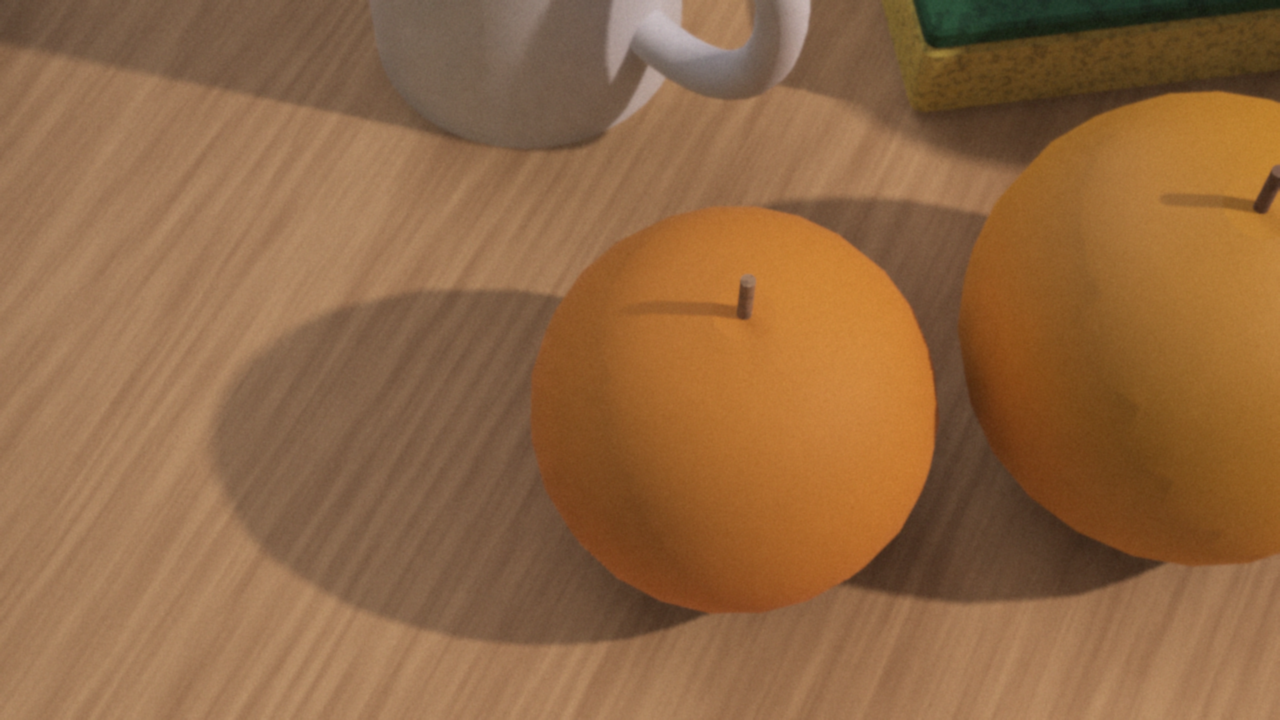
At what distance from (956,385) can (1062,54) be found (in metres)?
0.076

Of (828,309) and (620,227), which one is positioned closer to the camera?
(828,309)

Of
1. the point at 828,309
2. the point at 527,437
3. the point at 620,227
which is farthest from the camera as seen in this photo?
the point at 620,227

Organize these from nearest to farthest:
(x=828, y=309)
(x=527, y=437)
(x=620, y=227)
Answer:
1. (x=828, y=309)
2. (x=527, y=437)
3. (x=620, y=227)

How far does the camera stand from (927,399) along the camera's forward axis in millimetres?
328

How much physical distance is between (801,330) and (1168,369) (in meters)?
0.058

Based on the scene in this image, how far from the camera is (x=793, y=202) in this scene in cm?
40.4

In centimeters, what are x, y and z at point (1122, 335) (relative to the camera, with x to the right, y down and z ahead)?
(7.7, -0.4, 31.1)

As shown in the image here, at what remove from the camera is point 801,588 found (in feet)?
1.073

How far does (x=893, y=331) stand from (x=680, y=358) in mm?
38

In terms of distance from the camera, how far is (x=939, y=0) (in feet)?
1.295

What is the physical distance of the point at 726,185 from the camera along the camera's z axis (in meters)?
0.406

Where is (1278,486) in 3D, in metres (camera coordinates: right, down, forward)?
(0.103, 0.020, 0.313)

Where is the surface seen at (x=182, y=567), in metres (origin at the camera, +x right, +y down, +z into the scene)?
(-0.085, 0.039, 0.363)

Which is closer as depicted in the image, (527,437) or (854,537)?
(854,537)

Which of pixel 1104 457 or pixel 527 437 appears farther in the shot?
pixel 527 437

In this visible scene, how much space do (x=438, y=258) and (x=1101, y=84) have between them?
146mm

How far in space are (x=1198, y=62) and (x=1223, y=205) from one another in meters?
0.111

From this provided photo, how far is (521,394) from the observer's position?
1.251ft

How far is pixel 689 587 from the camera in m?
0.325

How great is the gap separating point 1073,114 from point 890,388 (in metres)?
0.125

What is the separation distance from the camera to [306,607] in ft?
1.178

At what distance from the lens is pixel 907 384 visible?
1.055ft
